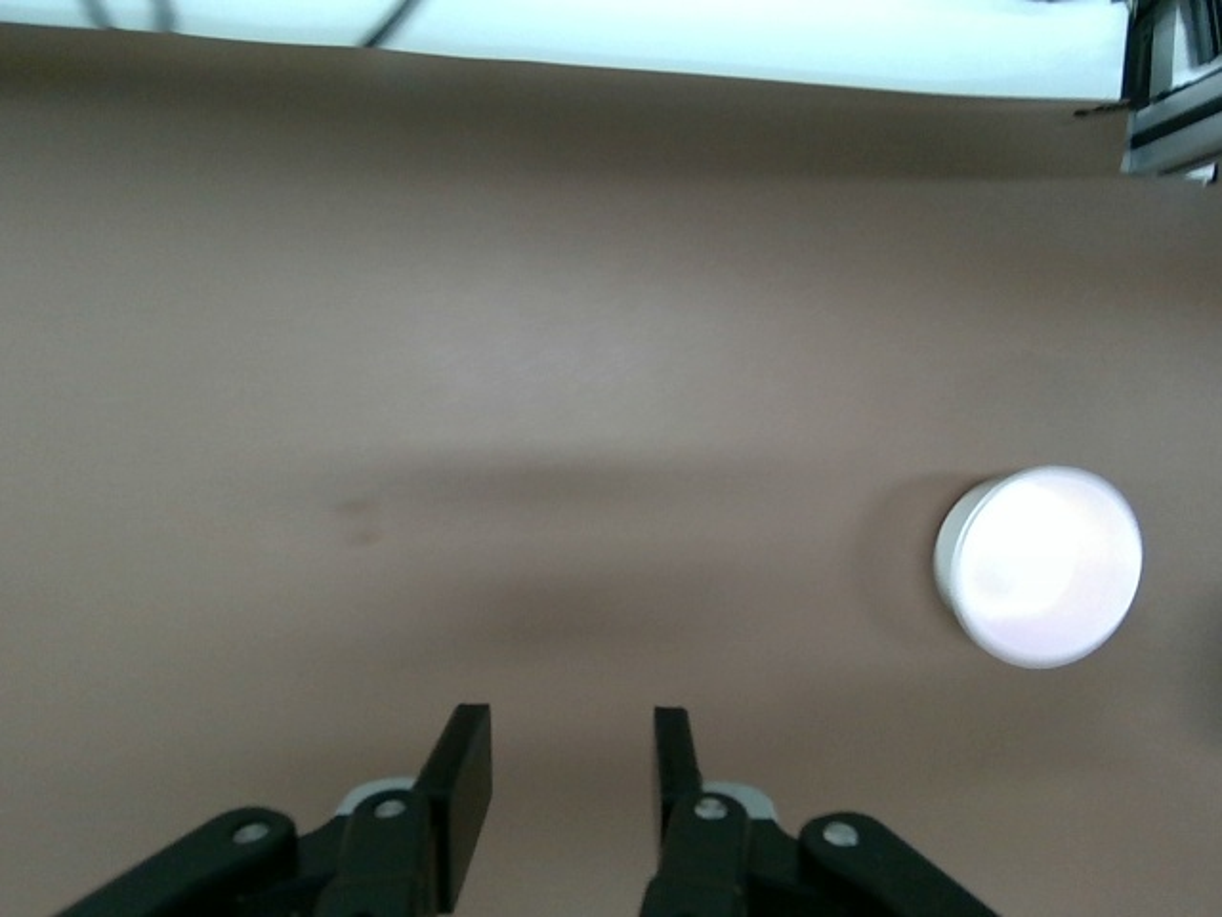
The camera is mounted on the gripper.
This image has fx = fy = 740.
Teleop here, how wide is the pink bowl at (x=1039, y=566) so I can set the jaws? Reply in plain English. Maybe 5.3 inches.
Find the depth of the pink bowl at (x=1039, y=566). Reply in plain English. Roughly 19.5 inches from the viewpoint.
